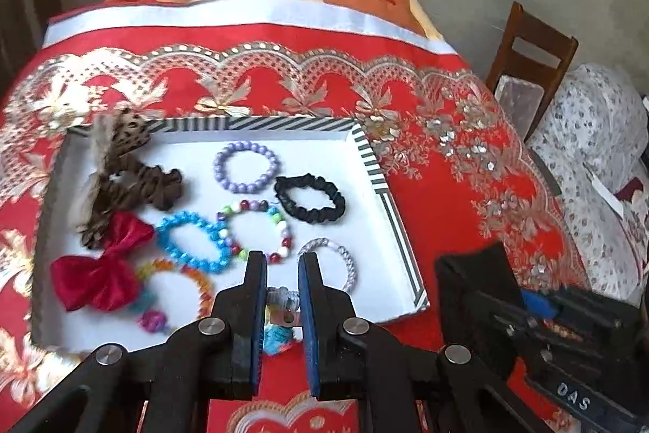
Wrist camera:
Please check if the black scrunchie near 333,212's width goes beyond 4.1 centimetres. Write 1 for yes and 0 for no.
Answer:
1
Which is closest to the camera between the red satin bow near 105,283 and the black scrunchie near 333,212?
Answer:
The red satin bow
